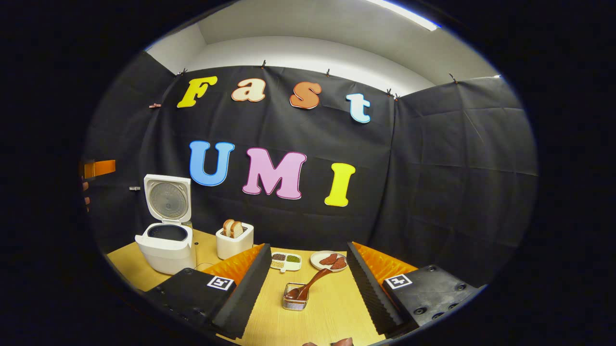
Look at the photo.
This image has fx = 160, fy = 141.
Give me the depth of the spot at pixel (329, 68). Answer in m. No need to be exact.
1.05 metres
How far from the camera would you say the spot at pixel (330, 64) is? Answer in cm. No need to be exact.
106 centimetres
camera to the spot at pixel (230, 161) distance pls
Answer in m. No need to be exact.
0.85 metres
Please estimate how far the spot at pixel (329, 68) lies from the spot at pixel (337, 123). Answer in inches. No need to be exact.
28 inches
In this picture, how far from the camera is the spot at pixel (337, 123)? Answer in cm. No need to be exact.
97 centimetres
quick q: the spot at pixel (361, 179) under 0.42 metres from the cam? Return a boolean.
false
